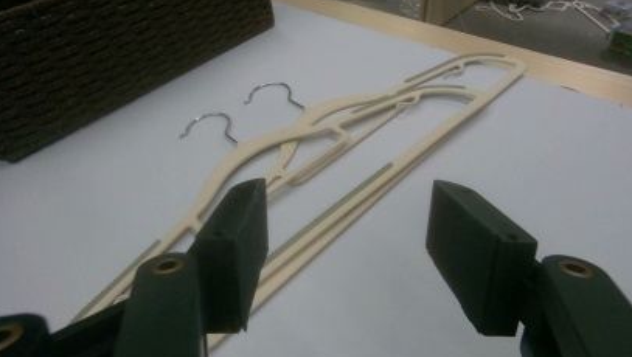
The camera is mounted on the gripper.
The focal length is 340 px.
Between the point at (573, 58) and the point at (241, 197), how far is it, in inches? The straight-line distance between the point at (241, 197) and the point at (573, 58) is 76.6 inches.
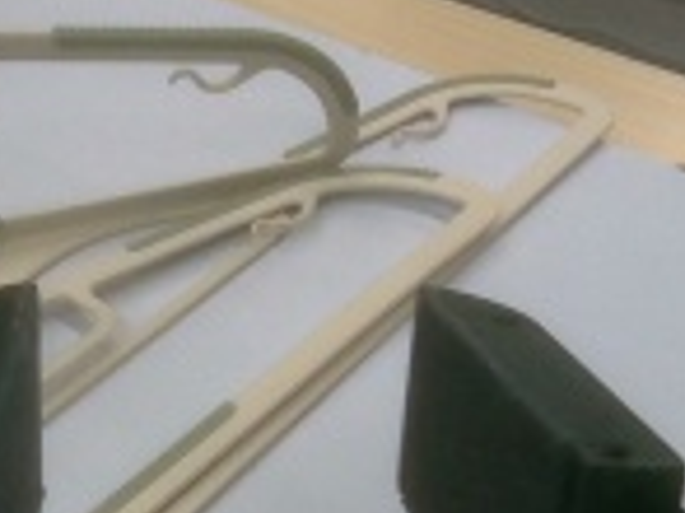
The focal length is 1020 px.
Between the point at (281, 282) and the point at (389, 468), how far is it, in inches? The straight-line distance between the point at (389, 468) and the point at (281, 282) is 3.3 inches.
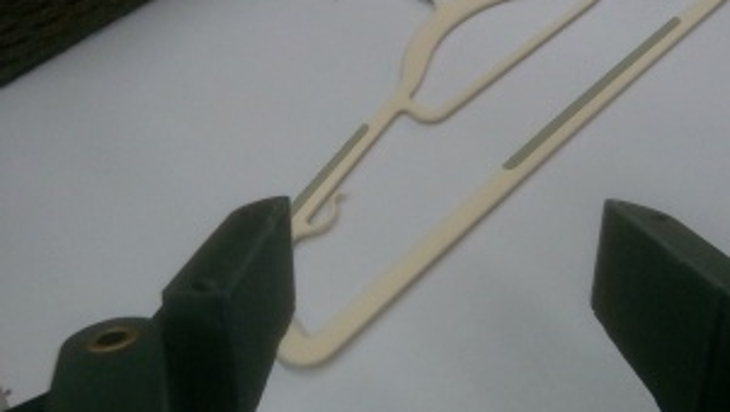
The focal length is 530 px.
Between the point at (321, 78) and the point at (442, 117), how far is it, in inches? The straight-line distance between the point at (442, 117) and the point at (321, 78) is 3.3 inches.
